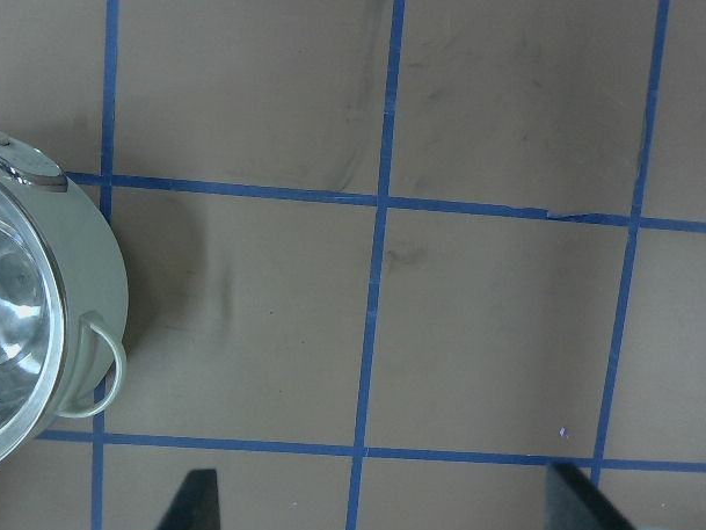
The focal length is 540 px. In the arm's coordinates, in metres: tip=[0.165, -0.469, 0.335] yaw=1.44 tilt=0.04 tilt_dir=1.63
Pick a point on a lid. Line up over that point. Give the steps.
Lid: at (14, 312)
Going straight down, the gripper lands at: (336, 310)
Gap right in the picture: about -0.267 m
Gap up in the picture: about 0.012 m
Picture right, in the arm's axes = (cos(yaw), sin(yaw)) = (cos(1.44), sin(1.44)) = (0.130, 0.991)
Picture up, in the arm's axes = (-sin(yaw), cos(yaw)) = (-0.991, 0.130)
Move = gap right * picture right + gap up * picture up = -0.267 * (0.130, 0.991) + 0.012 * (-0.991, 0.130) = (-0.047, -0.263) m
New position = tip + move = (0.165, -0.469) + (-0.047, -0.263) = (0.118, -0.732) m
Length of the move = sqrt((-0.047)^2 + (-0.263)^2) = 0.267 m
Lined up before moving (within 0.02 m)? 0.267 >= 0.02, so no
